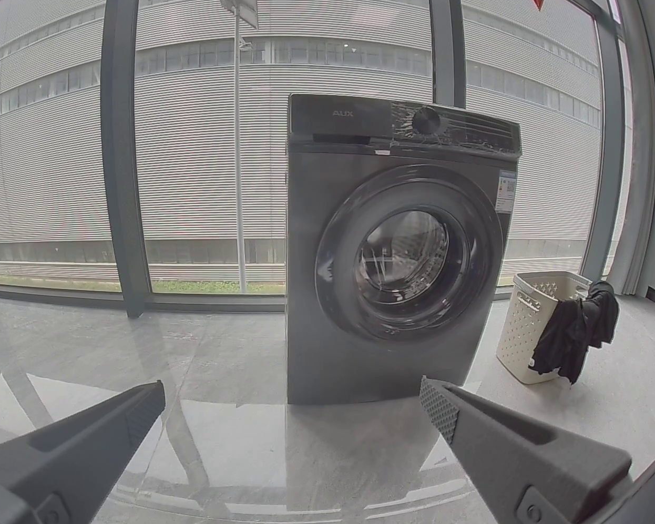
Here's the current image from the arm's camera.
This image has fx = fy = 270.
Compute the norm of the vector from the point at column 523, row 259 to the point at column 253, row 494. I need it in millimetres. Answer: ~1839 millimetres
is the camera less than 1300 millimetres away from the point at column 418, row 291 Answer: Yes
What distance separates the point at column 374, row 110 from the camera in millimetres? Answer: The point at column 374, row 110 sits about 518 millimetres away.
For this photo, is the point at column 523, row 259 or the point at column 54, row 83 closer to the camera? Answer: The point at column 54, row 83 is closest.
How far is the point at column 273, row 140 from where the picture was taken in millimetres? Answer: Somewhere near 1106 millimetres.
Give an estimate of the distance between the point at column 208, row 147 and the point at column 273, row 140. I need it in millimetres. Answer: Estimated: 293 millimetres.
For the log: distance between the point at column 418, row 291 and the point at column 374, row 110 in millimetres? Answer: About 470 millimetres.
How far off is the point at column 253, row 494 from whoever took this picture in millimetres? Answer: 505 millimetres.
